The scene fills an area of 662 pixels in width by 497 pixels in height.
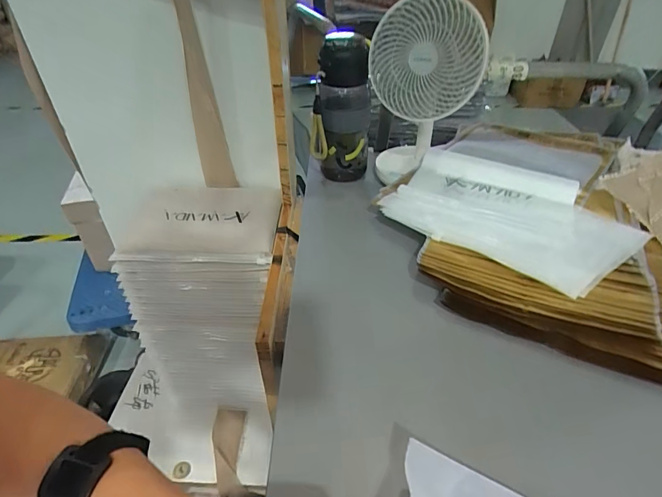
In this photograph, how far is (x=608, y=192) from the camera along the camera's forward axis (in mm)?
583

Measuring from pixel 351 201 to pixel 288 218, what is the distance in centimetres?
10.6

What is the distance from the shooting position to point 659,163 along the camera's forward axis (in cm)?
60.4

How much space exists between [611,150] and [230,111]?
2.110 ft

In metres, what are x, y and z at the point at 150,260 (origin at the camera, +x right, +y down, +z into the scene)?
(-0.248, 0.016, 0.550)

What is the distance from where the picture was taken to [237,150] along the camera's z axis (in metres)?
0.670

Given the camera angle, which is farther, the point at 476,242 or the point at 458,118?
the point at 458,118

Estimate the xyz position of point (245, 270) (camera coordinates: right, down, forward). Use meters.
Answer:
(-0.118, 0.031, 0.556)

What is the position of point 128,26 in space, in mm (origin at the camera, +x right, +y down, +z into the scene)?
(-264, -290, 523)

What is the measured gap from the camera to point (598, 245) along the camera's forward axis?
479 millimetres

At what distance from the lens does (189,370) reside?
695 mm

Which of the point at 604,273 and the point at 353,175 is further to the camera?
the point at 353,175

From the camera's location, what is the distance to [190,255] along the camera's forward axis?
552mm

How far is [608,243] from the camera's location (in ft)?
1.584

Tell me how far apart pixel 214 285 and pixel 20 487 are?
33.0 cm

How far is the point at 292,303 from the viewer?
486mm

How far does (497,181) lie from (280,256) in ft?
1.143

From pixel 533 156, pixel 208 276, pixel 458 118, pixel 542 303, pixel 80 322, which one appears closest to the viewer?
pixel 542 303

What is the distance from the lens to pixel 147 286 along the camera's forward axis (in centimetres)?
57.1

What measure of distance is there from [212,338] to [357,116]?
0.412 metres

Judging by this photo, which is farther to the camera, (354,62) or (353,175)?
(353,175)

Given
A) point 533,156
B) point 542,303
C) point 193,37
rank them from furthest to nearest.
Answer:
point 533,156 > point 193,37 > point 542,303

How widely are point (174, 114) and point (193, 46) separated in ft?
0.542
